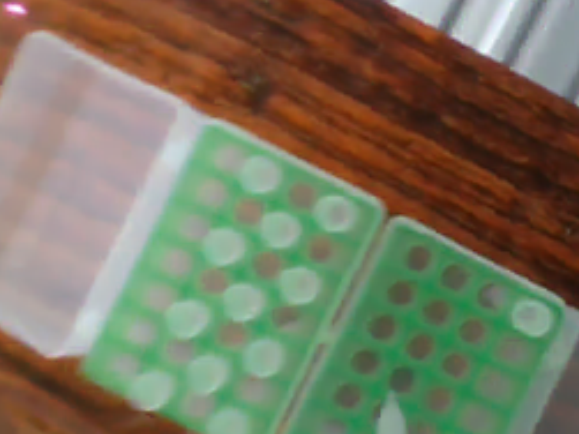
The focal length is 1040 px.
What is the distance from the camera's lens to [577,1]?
57.8cm

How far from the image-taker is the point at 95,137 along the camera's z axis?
527mm

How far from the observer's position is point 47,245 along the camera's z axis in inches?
20.81

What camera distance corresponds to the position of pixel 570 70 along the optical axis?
1.892 ft

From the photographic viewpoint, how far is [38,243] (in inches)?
20.76

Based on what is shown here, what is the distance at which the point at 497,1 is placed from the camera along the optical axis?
58.1cm
